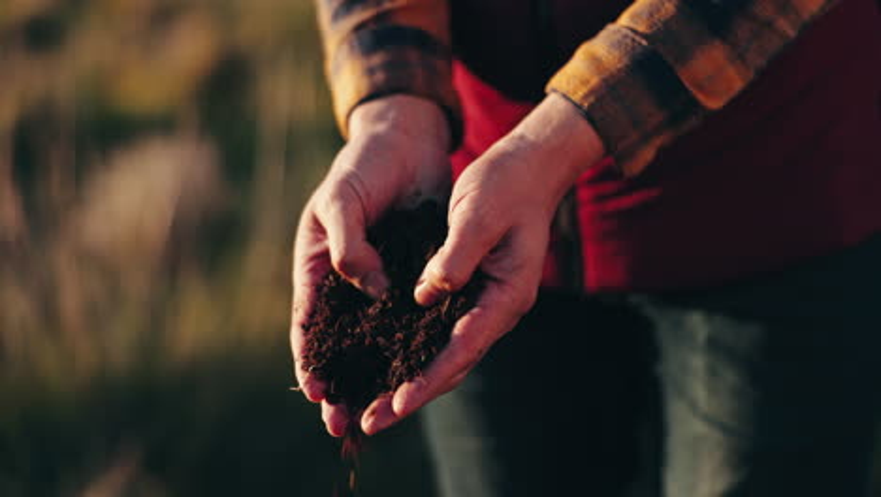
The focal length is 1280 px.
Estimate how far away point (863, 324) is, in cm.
78.9
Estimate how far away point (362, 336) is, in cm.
80.1
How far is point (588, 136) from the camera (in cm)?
74.8
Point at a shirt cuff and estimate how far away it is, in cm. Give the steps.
Location: (627, 96)
Endpoints: (580, 46), (667, 142)
Span in pixels = sqrt((667 - 580)**2 + (142 - 46)**2) = 130 px
Real span ~ 7.5 cm
Depth = focal length * real span / span in pixels = 1280 * 7.5 / 130 = 73.8 cm
